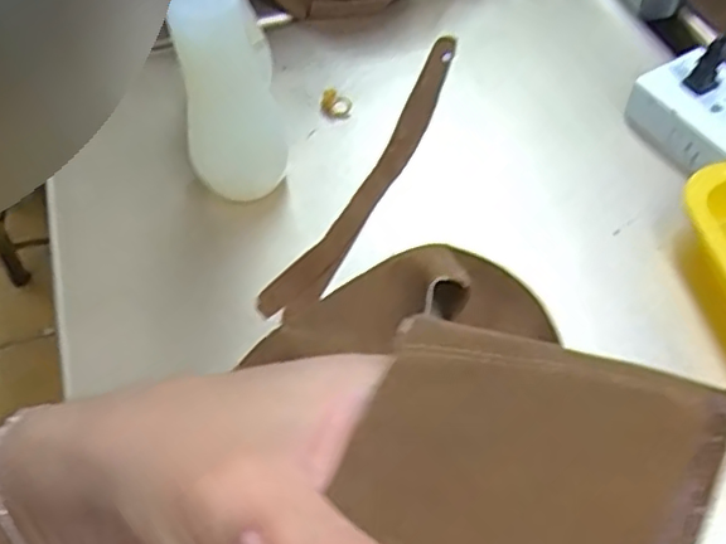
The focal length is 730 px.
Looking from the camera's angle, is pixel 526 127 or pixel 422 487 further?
pixel 526 127

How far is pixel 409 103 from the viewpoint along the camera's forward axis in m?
0.601

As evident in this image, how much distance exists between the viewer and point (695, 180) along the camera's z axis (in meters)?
0.491

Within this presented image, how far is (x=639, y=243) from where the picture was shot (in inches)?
20.15

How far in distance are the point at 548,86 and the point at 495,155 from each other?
3.64 inches

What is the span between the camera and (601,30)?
64.1cm

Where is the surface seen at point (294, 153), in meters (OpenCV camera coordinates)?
(-0.054, -0.094, 0.574)

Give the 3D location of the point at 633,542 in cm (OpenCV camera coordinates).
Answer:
(5.6, 5.6, 15.0)

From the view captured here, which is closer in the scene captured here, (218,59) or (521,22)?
(218,59)

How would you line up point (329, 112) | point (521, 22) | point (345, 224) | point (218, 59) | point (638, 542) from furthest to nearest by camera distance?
point (521, 22) → point (329, 112) → point (345, 224) → point (218, 59) → point (638, 542)

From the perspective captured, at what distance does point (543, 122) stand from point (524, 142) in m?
0.029

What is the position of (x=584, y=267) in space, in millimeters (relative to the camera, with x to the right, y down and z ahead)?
(154, -3, 504)

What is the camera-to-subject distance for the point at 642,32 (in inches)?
25.25

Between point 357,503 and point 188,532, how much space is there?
1.40 inches

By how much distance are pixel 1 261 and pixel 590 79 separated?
3.956ft

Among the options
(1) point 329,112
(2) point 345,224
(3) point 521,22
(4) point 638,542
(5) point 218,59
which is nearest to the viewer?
(4) point 638,542

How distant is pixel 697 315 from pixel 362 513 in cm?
38.8

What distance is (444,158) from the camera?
56.3 cm

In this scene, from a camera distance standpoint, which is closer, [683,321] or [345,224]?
[683,321]

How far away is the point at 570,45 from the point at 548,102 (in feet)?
0.253

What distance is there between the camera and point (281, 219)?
0.546 m

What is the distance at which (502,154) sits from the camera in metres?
0.565

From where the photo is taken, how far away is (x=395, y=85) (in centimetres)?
61.8
